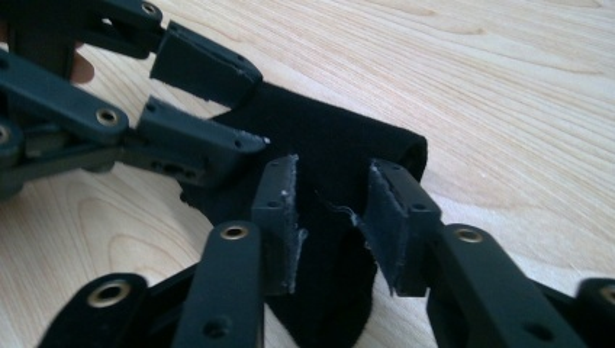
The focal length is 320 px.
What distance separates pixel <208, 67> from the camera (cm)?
12.6

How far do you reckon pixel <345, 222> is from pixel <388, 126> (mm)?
34

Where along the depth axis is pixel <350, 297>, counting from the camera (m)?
0.089

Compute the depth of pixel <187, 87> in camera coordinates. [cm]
13.2

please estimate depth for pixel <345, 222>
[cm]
8.9

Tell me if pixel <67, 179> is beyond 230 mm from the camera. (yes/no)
no

